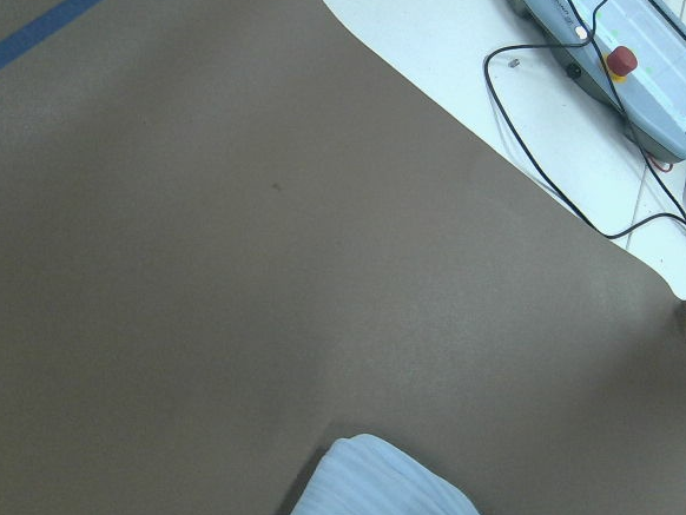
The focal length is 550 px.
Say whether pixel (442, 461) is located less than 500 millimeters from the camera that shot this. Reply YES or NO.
YES.
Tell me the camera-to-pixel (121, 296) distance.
The camera is 216 millimeters from pixel (121, 296).
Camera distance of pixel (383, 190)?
Around 295 millimeters.
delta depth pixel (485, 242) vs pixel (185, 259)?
It's 81 millimeters farther away.
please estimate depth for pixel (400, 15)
516 millimeters.
